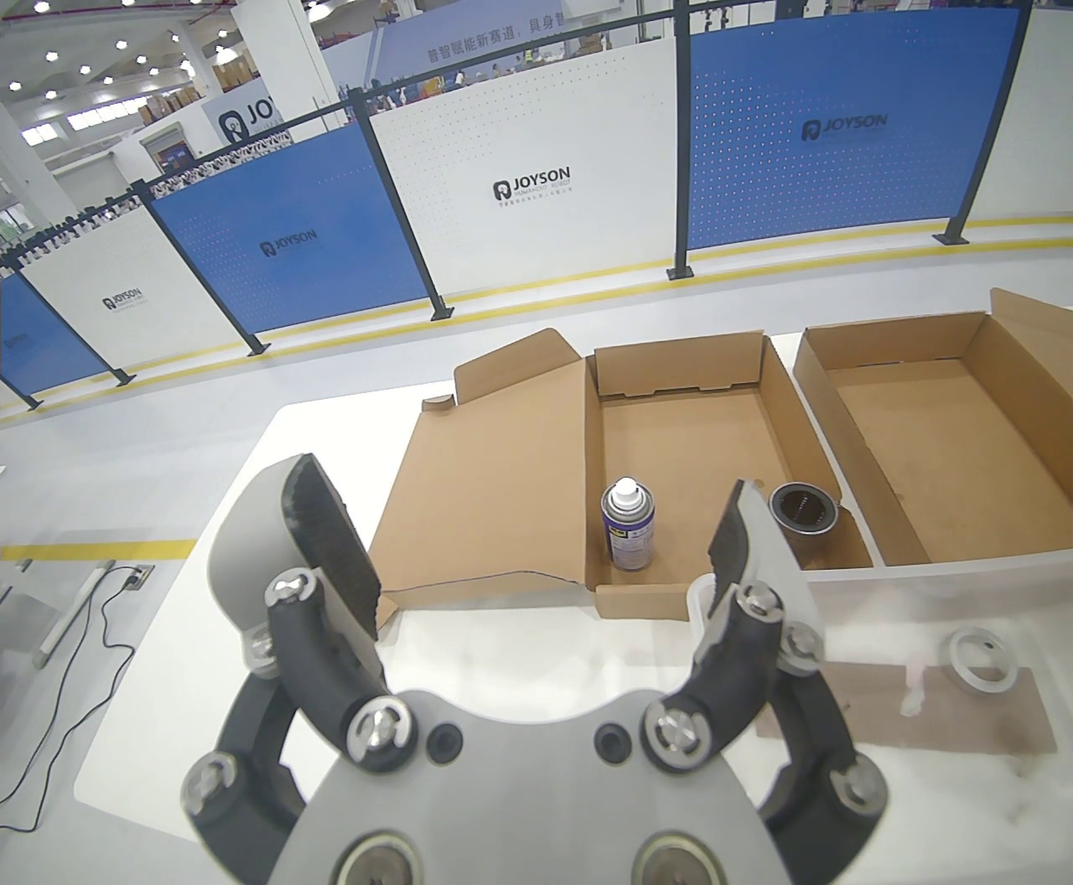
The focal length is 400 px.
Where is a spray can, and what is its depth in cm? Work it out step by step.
Pixel: (627, 524)
Edge pixels: (605, 527), (654, 521)
Span in the image = sqrt((654 - 605)^2 + (527 - 521)^2) = 49 px
Real span ≈ 4.0 cm
Distance from the camera = focal length * real span / span in the image = 400 * 4.0 / 49 = 32.7 cm
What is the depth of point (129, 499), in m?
1.943
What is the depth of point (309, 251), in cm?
235.0
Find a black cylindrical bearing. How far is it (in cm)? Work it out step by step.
Pixel: (805, 510)
Edge pixels: (787, 483), (822, 537)
Span in the image = sqrt((822 - 787)^2 + (537 - 483)^2) = 64 px
Real span ≈ 5.1 cm
Distance from the camera = focal length * real span / span in the image = 400 * 5.1 / 64 = 31.9 cm
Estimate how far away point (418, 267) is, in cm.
238.6
